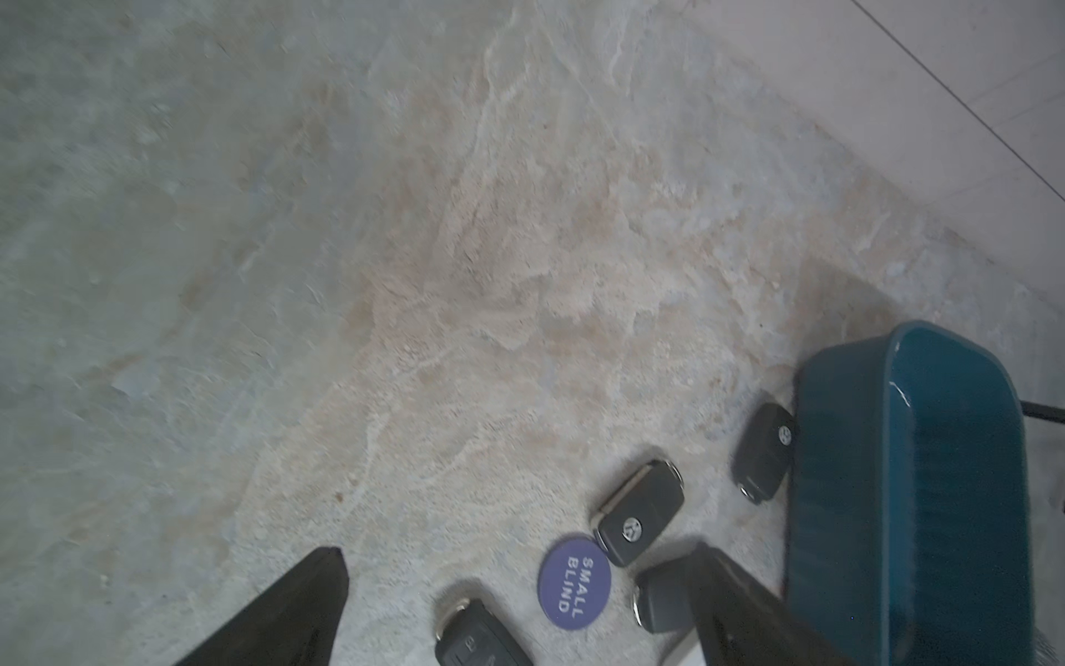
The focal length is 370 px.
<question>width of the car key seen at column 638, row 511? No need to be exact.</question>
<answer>4 cm</answer>
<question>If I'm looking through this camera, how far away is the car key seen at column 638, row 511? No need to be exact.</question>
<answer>22 cm</answer>
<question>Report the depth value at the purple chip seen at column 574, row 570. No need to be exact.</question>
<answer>22 cm</answer>
